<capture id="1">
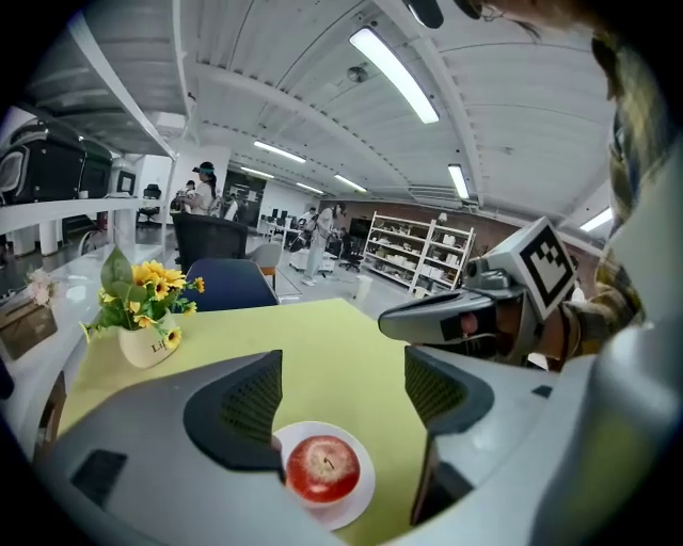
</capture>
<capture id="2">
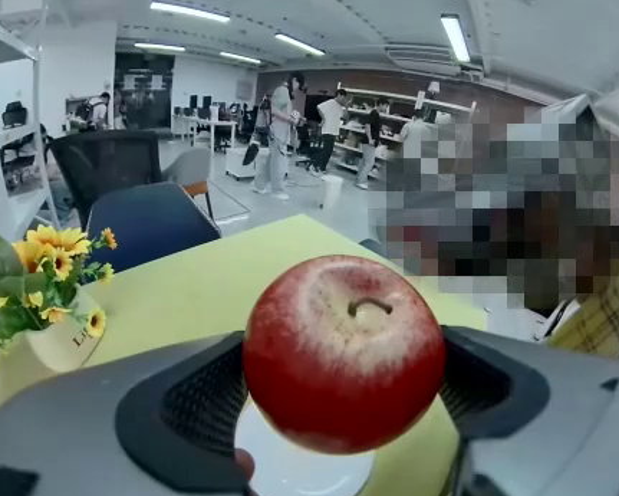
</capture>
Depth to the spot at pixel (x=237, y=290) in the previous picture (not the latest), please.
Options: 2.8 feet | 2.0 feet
2.0 feet
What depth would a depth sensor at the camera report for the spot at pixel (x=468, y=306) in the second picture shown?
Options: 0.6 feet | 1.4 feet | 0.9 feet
1.4 feet
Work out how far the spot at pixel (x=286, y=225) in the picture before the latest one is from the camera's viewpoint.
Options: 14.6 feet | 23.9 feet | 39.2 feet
14.6 feet
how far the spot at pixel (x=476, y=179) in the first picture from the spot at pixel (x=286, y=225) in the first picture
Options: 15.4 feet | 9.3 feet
15.4 feet
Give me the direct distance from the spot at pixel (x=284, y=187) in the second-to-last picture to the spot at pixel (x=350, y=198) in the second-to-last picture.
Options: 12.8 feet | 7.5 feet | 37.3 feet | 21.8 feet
7.5 feet
